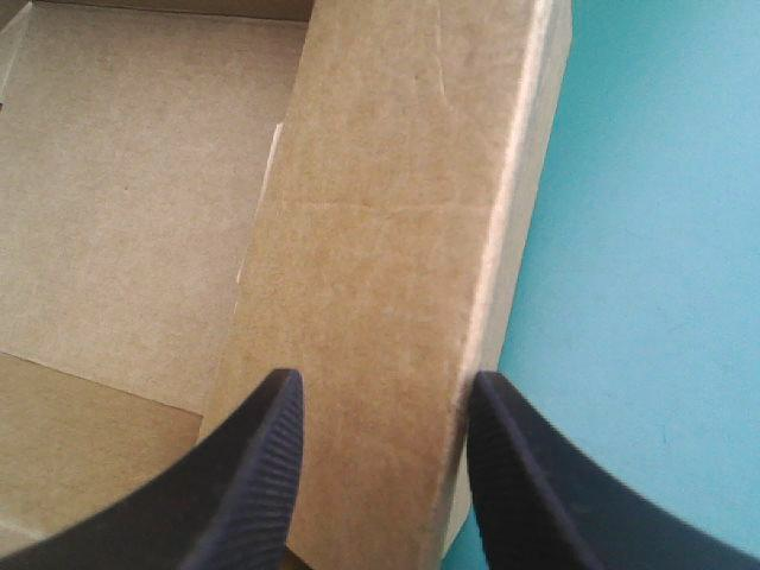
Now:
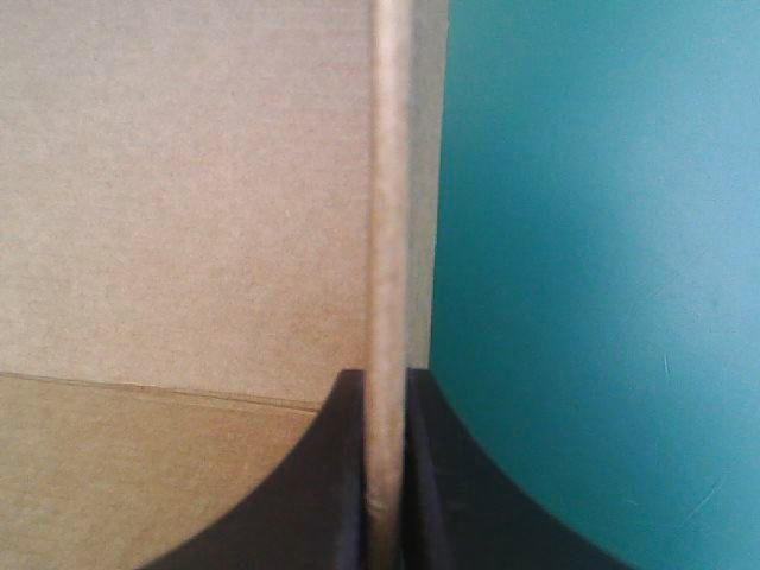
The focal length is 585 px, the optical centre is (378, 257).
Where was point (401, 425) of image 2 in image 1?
on the gripper
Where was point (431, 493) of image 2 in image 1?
on the gripper
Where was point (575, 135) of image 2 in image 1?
[561, 158]
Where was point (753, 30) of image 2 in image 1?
[752, 97]
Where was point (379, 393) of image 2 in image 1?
moved
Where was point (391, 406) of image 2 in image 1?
moved
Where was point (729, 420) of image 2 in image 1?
[733, 506]
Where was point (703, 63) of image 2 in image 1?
[702, 116]
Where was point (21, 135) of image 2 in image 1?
out of view
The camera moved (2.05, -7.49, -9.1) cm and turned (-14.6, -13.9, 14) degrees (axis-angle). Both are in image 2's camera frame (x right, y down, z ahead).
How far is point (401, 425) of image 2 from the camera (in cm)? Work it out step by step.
Same point in image 1: it moves with the camera, so can't triangulate
Depth ≈ 9.5 cm
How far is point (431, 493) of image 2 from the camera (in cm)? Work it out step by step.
Same point in image 1: it moves with the camera, so can't triangulate
Depth ≈ 7.6 cm
